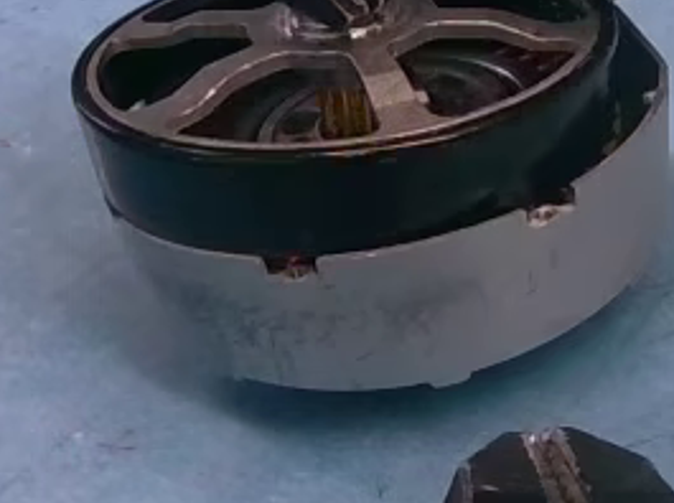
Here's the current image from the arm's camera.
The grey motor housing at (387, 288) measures 5.3 centimeters across.
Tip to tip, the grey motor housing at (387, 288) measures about 8.5 centimeters.
